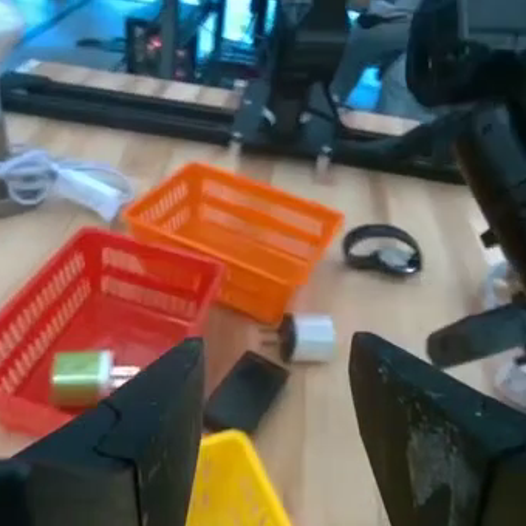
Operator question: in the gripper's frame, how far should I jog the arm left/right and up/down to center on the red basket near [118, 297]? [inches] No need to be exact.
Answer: left by 4; down by 4
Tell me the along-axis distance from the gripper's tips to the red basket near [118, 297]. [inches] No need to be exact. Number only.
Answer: 10
